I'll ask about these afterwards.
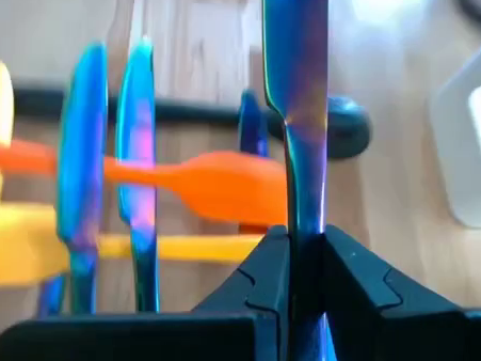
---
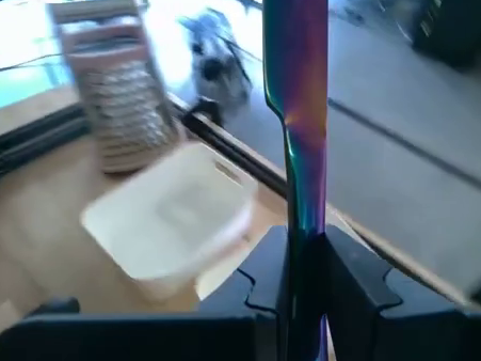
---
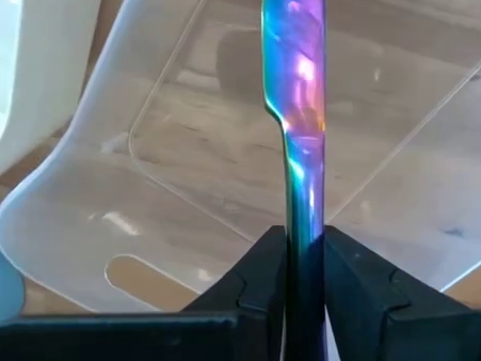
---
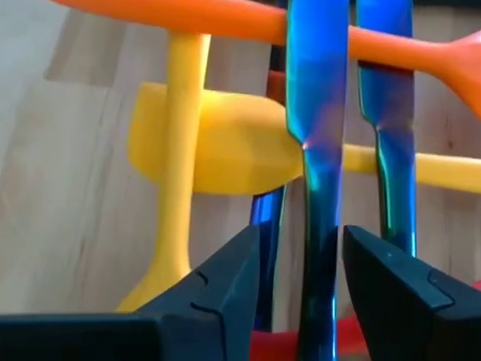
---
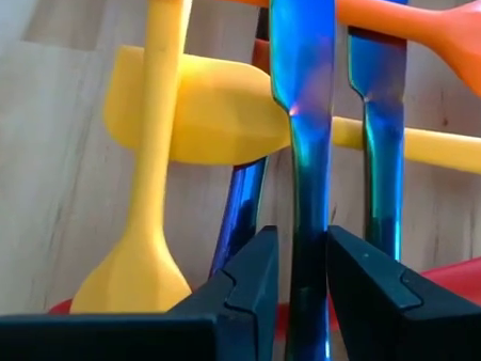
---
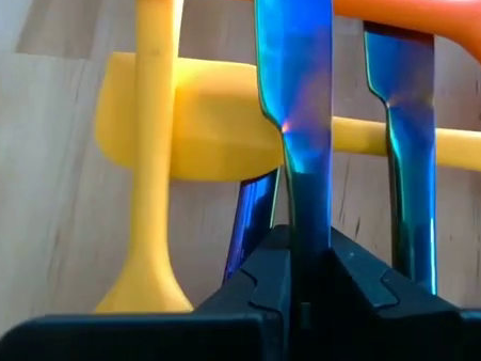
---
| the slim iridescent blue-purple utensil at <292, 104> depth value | 3.3in. |
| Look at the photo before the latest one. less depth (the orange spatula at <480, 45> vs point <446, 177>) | The orange spatula at <480, 45>. |
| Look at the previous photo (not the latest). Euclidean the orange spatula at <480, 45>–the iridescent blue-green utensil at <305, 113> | 2.4in. |
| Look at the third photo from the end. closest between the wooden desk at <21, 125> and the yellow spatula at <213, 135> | The yellow spatula. |
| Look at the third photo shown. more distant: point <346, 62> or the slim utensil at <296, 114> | Point <346, 62>. |
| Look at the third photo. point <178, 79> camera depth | 7.0in. |
